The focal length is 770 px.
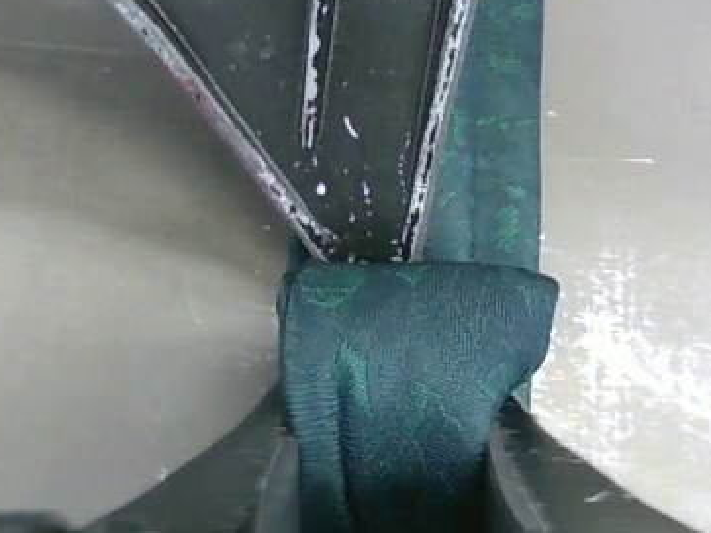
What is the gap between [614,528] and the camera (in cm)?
7.4

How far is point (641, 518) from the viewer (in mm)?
75

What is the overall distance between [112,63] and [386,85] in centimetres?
7.8

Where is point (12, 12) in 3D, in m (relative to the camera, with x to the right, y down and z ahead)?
(-0.079, -0.059, 0.181)

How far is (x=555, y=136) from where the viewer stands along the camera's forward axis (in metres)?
0.177

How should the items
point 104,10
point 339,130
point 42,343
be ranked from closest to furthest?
point 339,130 < point 42,343 < point 104,10

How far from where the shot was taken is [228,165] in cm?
17.0

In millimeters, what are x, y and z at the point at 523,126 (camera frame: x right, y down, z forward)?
(38, -32, 172)

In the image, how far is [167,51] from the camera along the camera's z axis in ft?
0.408

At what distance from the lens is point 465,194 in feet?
0.530

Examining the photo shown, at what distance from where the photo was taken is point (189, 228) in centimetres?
16.4

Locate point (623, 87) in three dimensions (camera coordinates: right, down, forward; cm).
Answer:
(6.5, -4.3, 18.3)

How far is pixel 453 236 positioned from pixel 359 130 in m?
0.034

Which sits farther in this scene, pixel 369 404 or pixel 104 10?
pixel 104 10

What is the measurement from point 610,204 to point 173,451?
108 millimetres

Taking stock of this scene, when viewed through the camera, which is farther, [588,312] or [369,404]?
[588,312]

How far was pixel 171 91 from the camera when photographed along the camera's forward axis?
17.6 cm

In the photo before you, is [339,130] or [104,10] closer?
[339,130]

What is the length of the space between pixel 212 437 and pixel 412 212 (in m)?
0.058

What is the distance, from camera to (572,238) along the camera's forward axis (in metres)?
0.168

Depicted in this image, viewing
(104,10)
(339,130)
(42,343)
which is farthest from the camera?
(104,10)

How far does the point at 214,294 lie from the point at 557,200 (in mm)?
78

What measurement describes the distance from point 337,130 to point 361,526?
65mm
